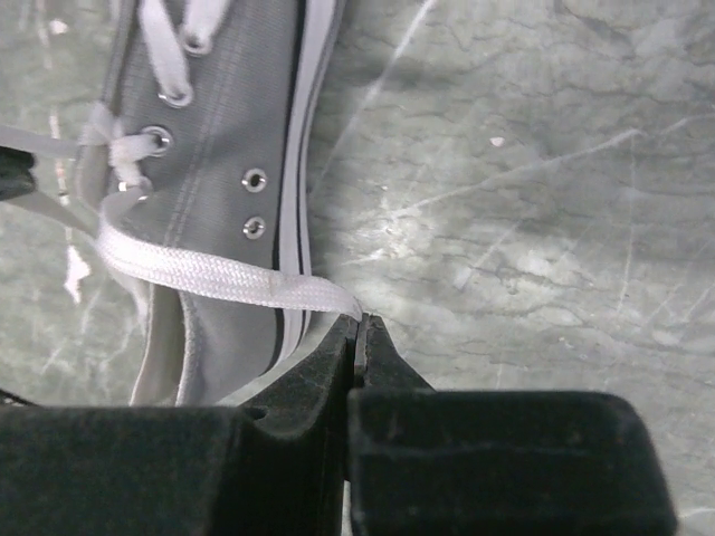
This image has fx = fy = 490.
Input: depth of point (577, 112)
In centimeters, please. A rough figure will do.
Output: ~16 cm.
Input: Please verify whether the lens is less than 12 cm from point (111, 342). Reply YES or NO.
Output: NO.
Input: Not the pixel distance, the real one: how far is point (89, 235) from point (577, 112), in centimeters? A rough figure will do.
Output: ~25 cm.
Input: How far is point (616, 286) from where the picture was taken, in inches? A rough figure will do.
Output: ~7 in.
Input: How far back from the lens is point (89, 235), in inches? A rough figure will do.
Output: ~11 in.
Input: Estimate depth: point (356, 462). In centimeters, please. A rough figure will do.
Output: ~3 cm.
